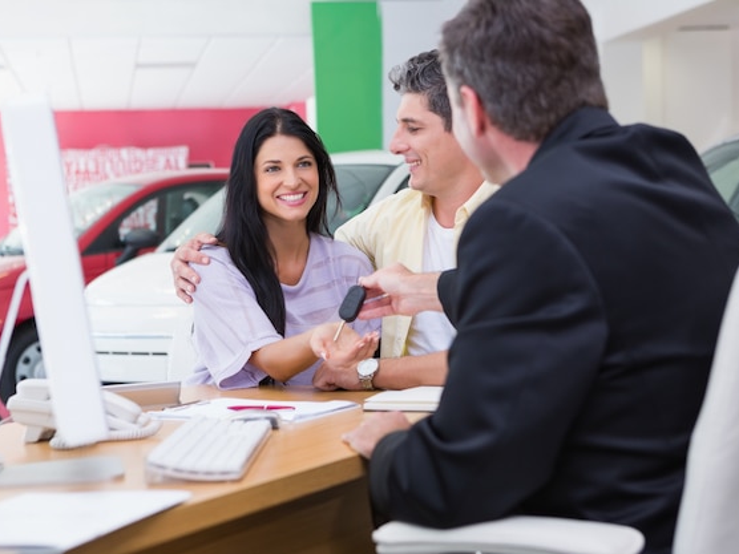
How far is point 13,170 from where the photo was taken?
1.40 metres

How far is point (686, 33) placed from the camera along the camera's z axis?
12.3 m

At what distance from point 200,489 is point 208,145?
17387mm

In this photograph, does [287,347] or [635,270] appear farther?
[287,347]

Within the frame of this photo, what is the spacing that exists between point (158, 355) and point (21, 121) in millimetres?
4025

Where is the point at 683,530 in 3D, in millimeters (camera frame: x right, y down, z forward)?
(409, 330, 1471)

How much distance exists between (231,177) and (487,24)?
144cm

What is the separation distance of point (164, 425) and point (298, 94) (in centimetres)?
1536

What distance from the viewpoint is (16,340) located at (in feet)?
20.3

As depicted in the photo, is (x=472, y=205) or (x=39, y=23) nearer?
(x=472, y=205)

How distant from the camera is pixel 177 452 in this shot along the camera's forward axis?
170cm

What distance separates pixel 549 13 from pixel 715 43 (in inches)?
456

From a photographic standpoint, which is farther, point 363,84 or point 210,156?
point 210,156

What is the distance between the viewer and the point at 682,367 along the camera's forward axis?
5.08 feet

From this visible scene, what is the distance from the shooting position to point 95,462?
1.75 m

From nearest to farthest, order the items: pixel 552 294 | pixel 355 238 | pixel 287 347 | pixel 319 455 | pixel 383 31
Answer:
pixel 552 294 < pixel 319 455 < pixel 287 347 < pixel 355 238 < pixel 383 31

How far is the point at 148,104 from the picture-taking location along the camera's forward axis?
17.8 metres

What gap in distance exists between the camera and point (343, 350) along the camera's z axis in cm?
246

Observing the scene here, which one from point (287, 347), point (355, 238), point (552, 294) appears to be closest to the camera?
point (552, 294)

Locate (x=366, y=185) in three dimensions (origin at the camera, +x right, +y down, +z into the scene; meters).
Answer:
(-0.02, -0.44, 5.41)

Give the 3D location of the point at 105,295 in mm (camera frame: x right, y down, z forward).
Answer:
(-1310, 92, 5610)

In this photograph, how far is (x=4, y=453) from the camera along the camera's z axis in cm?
194

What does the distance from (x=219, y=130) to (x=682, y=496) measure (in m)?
17.6
